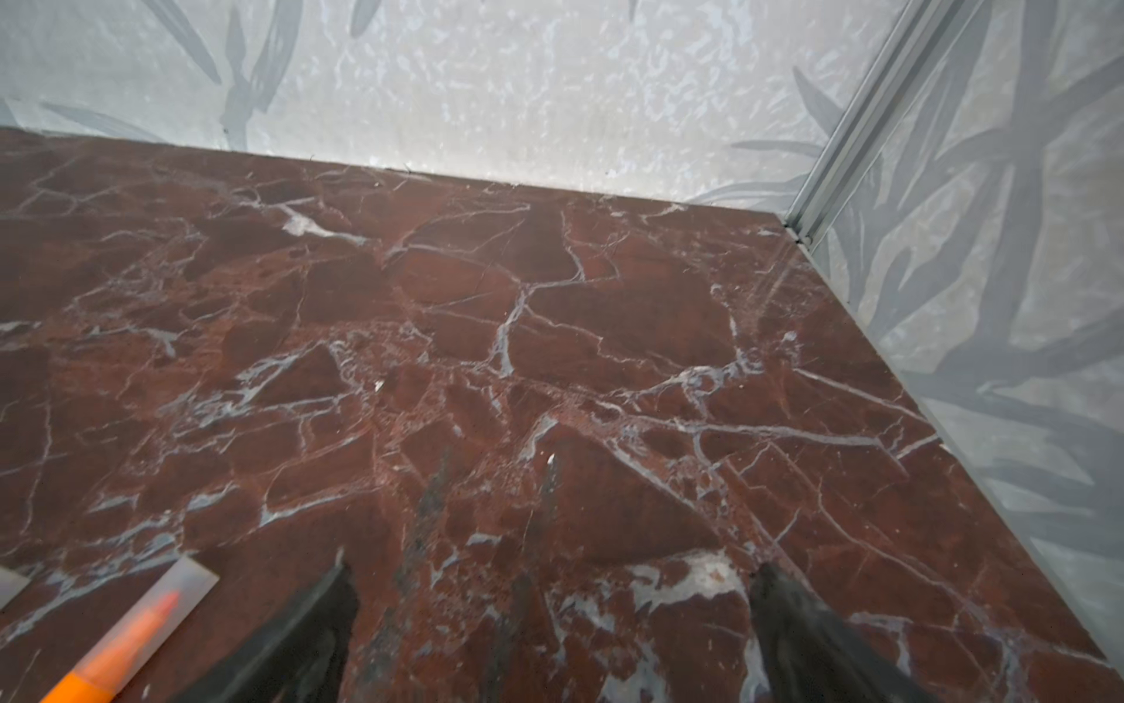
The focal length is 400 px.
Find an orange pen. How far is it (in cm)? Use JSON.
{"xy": [97, 666], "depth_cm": 12.4}
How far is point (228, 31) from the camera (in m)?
0.339
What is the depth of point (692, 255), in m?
0.346
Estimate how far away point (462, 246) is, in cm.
31.1
